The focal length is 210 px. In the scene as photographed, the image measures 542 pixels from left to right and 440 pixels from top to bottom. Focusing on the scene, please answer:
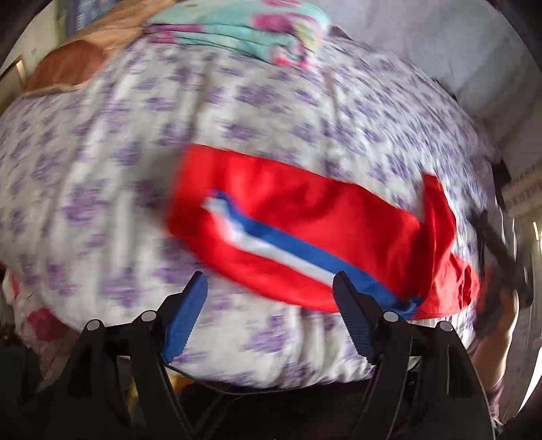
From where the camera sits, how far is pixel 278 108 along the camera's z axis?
12.02 inches

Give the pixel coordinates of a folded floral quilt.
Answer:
[244, 30]

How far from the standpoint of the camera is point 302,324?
0.21m

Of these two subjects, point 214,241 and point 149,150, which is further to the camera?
point 149,150

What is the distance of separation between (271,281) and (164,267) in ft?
0.35

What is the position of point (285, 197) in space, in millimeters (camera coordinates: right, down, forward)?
(17, -28, 232)

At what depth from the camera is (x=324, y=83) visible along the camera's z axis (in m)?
0.39

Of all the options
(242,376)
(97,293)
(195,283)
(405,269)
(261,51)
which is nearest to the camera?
(195,283)

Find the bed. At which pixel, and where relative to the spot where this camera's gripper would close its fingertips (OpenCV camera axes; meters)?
(236, 101), offset (-0.052, -0.231, 0.162)

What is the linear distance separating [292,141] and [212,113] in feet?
0.41

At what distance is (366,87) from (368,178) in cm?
36.4

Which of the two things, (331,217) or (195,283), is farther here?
(331,217)

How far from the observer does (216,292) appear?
19.2cm

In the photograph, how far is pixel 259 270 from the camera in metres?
0.19

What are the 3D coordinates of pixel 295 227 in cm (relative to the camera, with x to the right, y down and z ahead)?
(2.9, 0.5, 22.7)

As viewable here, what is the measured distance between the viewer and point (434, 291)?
263mm

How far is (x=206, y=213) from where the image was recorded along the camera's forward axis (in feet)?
0.59

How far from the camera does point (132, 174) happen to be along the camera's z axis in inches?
8.22

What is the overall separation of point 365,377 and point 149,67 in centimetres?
66.0

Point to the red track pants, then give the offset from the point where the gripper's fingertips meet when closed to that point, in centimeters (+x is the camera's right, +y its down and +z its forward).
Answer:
[305,216], offset (4.0, -4.2, 10.4)
